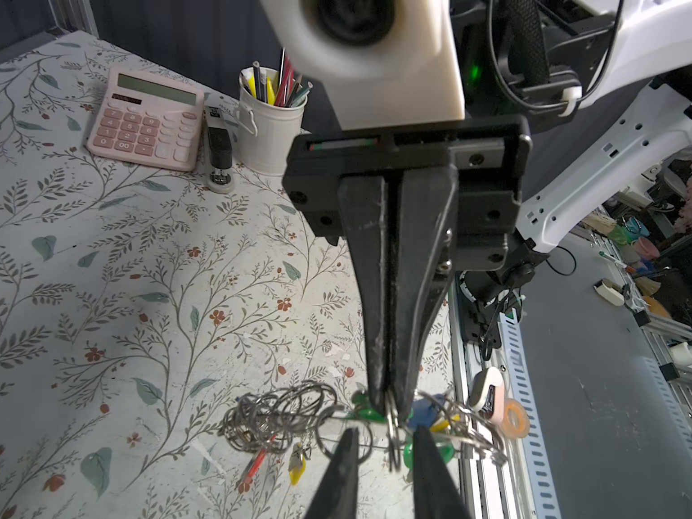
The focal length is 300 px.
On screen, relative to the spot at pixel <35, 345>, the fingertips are lower.
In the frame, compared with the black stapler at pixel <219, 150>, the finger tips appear lower.
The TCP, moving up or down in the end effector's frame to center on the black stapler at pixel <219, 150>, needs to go 1.6 in up.
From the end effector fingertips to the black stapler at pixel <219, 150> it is 17.1 in.
